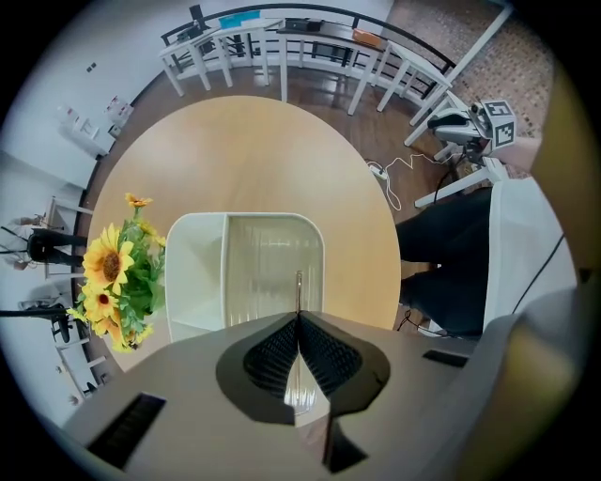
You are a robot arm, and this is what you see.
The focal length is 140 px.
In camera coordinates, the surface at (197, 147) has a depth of 277 millimeters.
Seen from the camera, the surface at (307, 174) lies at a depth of 268 millimeters.
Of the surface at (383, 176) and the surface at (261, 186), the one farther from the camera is the surface at (383, 176).
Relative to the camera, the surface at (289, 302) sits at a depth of 210 millimeters.
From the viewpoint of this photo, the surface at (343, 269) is 223 millimeters away.
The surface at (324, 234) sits 236 millimeters from the camera.
